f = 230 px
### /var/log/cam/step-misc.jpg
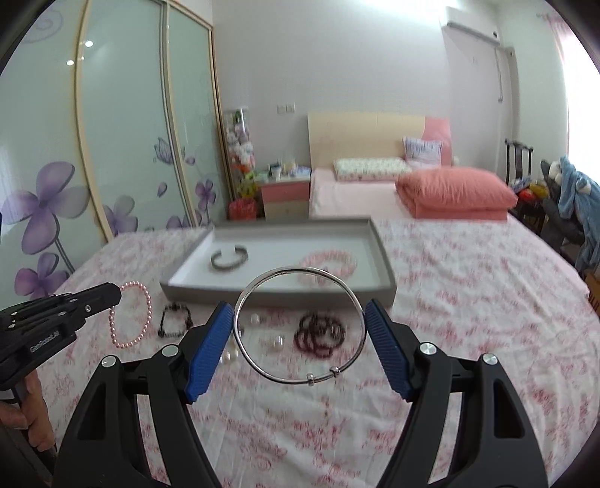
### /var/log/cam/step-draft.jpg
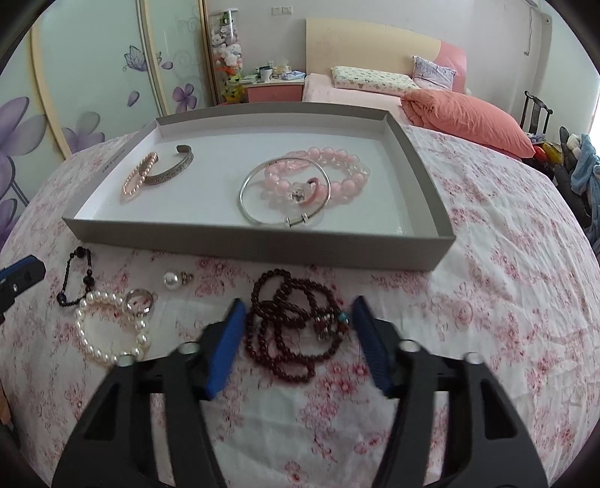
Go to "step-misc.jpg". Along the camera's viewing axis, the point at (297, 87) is 1.9 m out.
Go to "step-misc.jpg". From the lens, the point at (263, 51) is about 1.7 m away.
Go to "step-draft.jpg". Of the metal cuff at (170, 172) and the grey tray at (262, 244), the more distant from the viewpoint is the metal cuff.
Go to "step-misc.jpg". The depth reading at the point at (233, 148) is 2.0 m.
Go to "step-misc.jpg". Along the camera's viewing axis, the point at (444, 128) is 1.8 m out.
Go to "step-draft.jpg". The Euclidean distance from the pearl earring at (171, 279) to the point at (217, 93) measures 2.3 m.
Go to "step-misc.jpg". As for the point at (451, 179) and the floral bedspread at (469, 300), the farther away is the point at (451, 179).
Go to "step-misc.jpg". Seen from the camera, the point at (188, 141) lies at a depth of 1.5 m.
